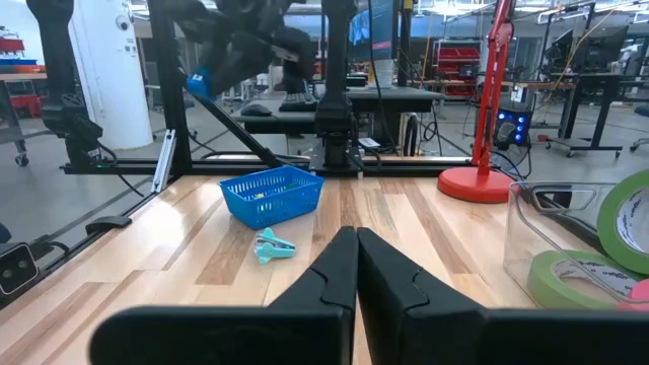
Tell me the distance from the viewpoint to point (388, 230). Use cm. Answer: 51.5 centimetres or so.
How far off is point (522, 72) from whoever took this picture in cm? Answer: 400.9 centimetres or so.
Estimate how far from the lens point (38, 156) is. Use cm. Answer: 387.3 centimetres.
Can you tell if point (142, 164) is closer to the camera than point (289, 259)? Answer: no
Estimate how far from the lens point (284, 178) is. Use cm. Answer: That's 63.5 centimetres.
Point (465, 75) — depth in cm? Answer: Estimated at 413.0 centimetres.
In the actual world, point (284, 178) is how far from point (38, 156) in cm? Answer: Straight line: 467.0 centimetres.
